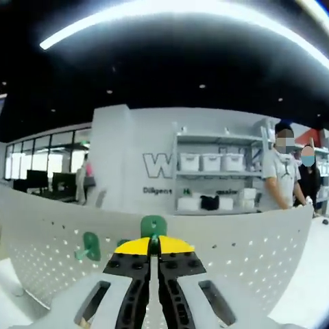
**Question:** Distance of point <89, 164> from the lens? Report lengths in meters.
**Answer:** About 2.484 meters from the camera.

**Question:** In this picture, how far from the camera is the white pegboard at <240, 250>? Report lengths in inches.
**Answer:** I'd say 5.5 inches.

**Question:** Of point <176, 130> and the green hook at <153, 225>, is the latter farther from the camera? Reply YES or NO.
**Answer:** NO

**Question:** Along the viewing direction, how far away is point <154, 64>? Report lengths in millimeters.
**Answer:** It's 1805 millimeters away.

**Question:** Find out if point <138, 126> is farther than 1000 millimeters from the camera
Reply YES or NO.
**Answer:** YES

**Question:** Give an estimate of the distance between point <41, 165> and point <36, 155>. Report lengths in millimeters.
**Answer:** That's roughly 513 millimeters.

